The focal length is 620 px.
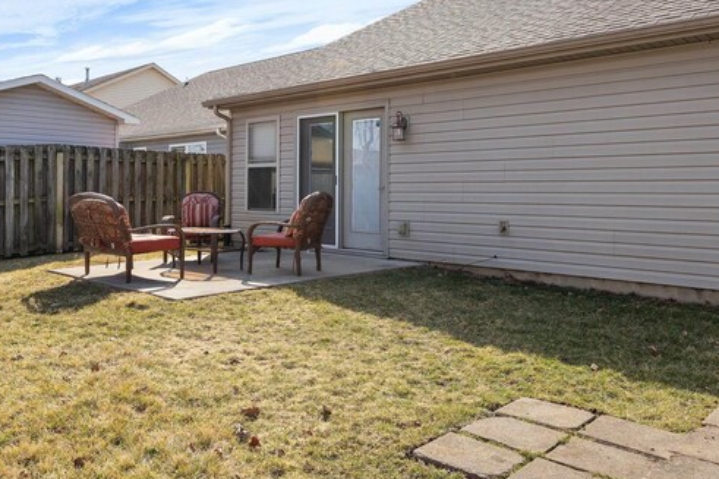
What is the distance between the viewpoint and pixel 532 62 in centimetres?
715

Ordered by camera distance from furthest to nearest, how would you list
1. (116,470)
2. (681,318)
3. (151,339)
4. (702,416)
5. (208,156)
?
(208,156) > (681,318) > (151,339) > (702,416) > (116,470)

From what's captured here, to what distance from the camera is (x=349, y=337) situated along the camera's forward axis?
4856mm

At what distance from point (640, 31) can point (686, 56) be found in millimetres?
557

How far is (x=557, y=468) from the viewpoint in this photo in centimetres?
267

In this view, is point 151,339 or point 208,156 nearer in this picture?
point 151,339

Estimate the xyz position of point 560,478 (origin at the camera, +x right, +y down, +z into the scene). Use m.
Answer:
(0.82, 0.97, 2.57)

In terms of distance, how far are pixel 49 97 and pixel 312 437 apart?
46.0 feet

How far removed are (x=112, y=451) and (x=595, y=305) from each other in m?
4.93

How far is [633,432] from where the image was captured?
10.1 ft

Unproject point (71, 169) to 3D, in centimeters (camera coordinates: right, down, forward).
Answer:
(-478, -116, 1003)

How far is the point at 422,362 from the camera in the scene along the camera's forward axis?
169 inches

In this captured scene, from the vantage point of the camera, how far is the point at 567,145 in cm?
708

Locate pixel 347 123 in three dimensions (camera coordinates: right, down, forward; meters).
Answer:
(-0.18, -1.74, 9.27)

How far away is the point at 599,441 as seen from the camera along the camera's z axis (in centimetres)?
296

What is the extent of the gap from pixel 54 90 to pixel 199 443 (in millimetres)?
13656

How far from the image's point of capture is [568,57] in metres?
6.91

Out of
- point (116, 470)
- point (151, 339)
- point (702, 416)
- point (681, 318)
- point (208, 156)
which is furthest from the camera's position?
point (208, 156)

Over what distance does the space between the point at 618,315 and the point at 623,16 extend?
3.21 meters

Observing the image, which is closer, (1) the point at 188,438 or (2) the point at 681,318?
(1) the point at 188,438

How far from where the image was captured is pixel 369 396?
11.8 ft

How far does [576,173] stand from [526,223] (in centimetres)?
82
